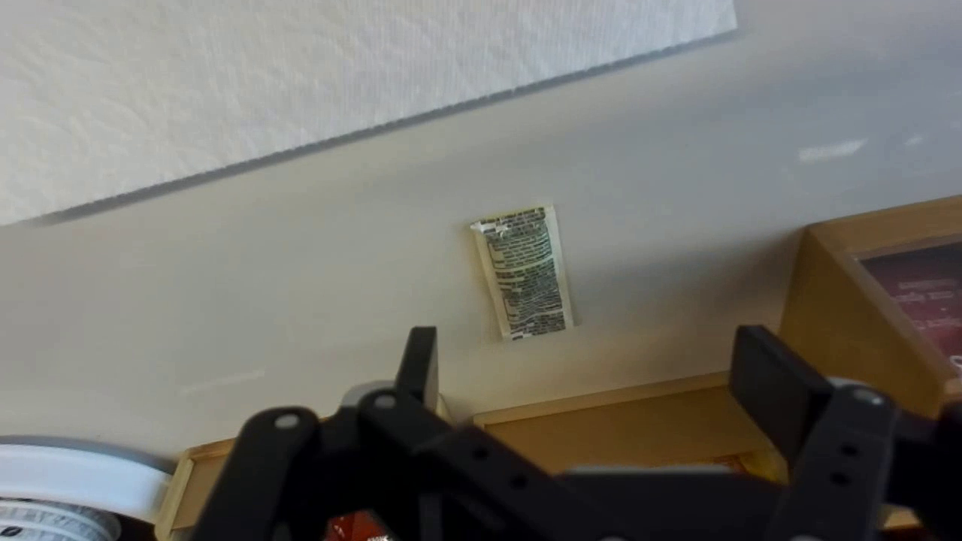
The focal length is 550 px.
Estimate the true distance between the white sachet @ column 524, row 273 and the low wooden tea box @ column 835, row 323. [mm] 138 millimetres
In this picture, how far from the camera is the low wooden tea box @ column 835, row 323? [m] Maybe 0.24 metres.
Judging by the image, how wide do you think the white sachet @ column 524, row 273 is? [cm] About 4 centimetres across.
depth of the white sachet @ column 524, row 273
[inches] The white sachet @ column 524, row 273 sits about 10 inches away.
